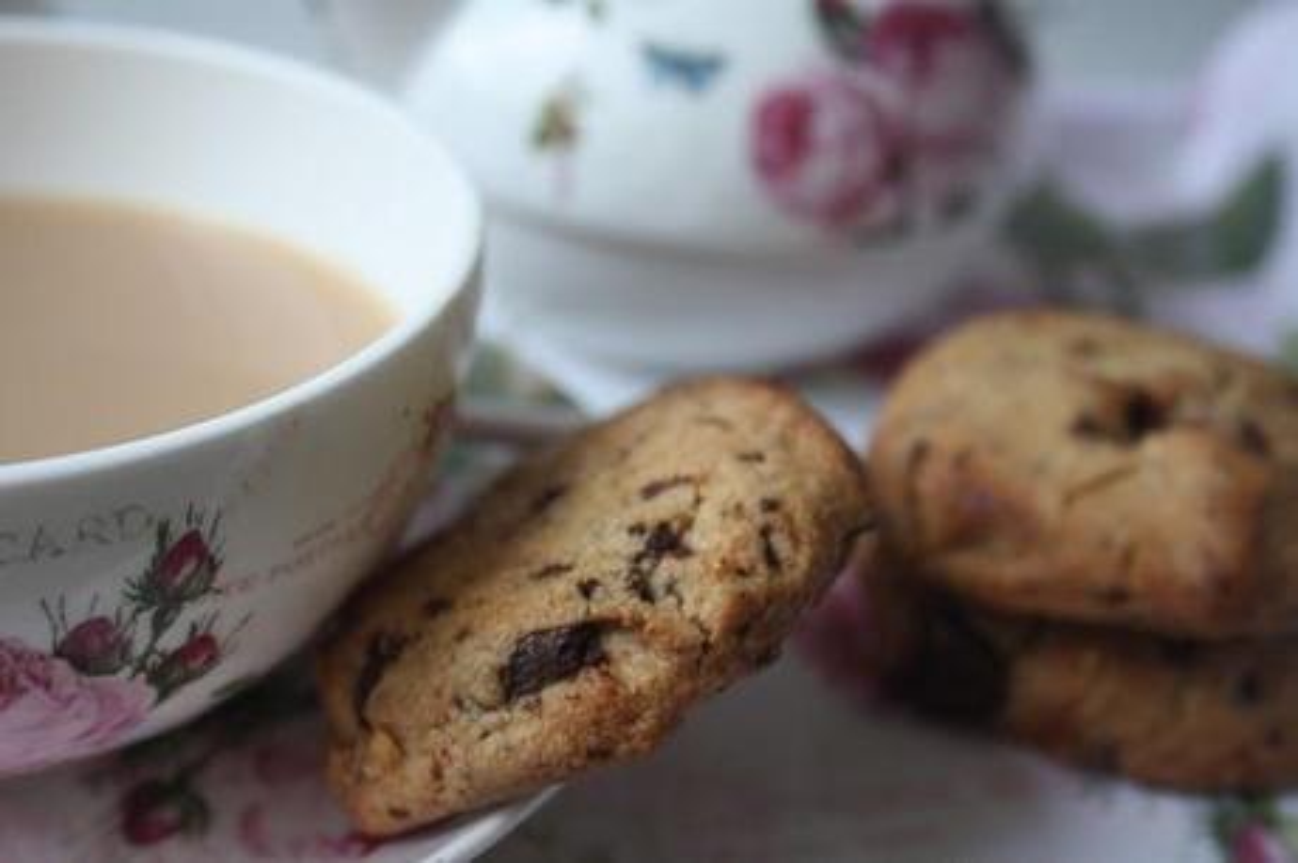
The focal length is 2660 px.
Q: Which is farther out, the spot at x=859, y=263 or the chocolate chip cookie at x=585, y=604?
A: spot at x=859, y=263
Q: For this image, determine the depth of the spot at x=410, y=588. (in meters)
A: 0.305
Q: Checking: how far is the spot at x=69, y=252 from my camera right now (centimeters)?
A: 32.6
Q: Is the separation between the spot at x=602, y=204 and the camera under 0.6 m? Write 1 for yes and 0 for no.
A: 1
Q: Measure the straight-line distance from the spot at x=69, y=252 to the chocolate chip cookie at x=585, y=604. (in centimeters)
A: 8.9
